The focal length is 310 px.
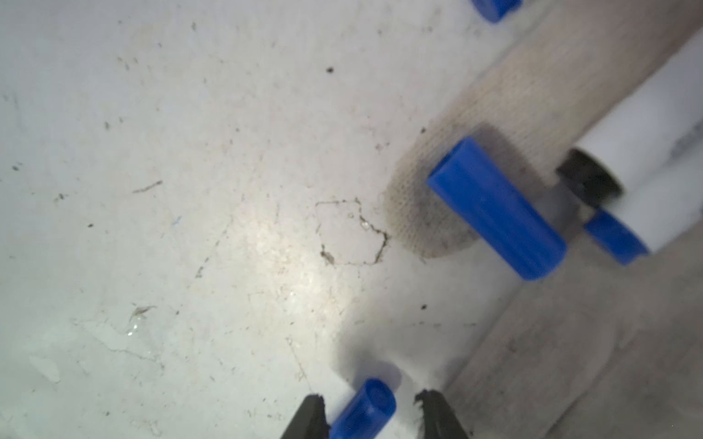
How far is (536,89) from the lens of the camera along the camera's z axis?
7.0cm

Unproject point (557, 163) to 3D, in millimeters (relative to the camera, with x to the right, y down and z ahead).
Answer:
(50, -13, 72)

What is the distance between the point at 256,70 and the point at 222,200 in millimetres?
39

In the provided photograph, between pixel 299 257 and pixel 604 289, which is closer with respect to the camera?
pixel 604 289

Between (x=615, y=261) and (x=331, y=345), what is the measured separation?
0.085 metres

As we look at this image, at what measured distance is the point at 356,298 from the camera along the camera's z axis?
3.90 inches

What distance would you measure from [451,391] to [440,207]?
5.5 cm

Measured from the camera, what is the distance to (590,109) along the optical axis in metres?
0.068

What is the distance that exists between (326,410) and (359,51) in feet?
0.364

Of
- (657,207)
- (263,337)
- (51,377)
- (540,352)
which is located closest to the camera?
(657,207)

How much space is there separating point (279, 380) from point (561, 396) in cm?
9.2

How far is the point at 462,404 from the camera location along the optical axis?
93 millimetres

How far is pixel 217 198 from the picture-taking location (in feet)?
0.342

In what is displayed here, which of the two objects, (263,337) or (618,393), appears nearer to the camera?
(618,393)

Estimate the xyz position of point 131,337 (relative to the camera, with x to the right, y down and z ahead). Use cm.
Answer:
(-8.7, 4.4, 12.7)

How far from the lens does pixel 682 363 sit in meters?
0.072

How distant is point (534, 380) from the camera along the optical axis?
84 mm

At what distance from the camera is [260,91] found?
0.093 meters

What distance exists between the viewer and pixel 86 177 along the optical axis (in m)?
0.116

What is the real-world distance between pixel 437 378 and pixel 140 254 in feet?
0.368

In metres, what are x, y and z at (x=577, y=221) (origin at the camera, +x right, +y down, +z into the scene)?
(0.056, 0.001, 0.073)

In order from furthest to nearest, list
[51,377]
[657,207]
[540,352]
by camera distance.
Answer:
1. [51,377]
2. [540,352]
3. [657,207]

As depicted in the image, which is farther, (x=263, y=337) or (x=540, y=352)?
(x=263, y=337)
